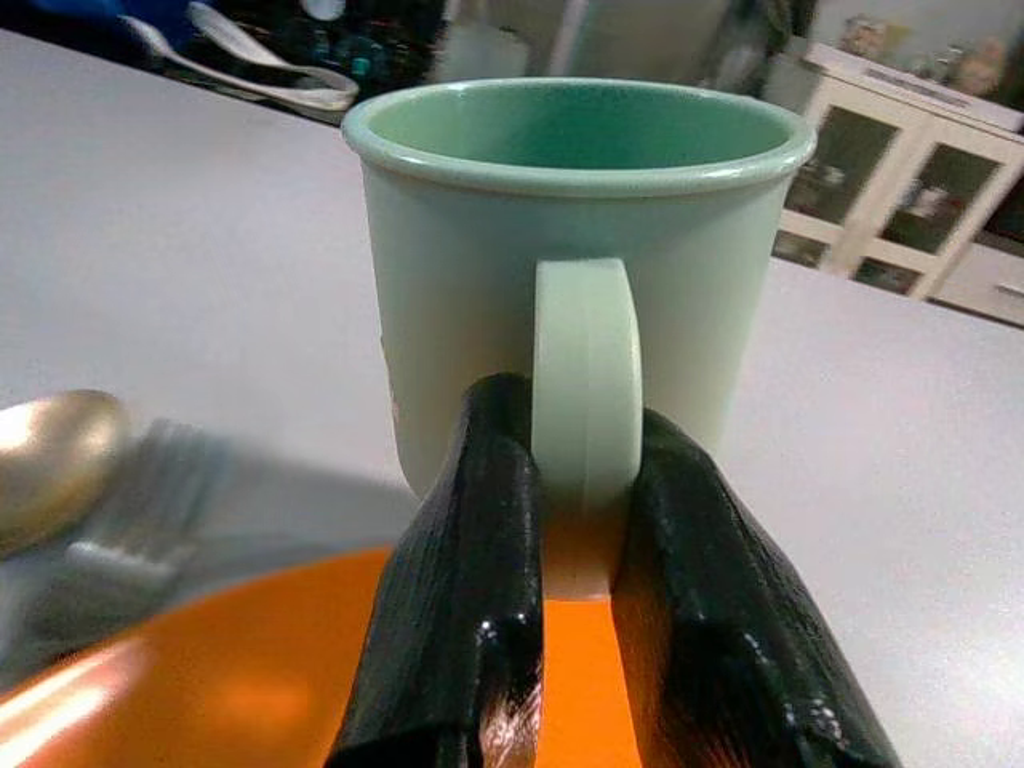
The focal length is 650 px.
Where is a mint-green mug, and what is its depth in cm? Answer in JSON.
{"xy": [573, 231], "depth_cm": 9.6}
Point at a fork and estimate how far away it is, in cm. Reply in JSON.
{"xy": [116, 575], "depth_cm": 16.1}
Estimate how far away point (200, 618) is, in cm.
14.7
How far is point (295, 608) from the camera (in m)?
0.16
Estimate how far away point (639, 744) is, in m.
0.07
